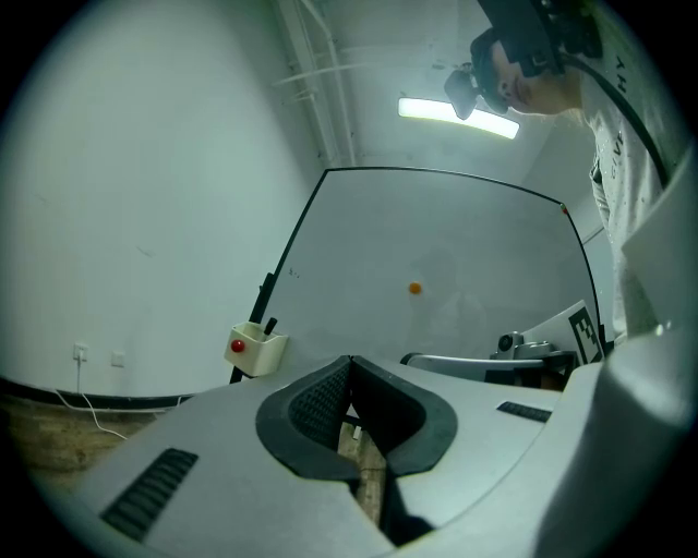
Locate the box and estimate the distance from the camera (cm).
(259, 347), 35.6 centimeters
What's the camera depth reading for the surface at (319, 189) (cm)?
69.3 centimeters
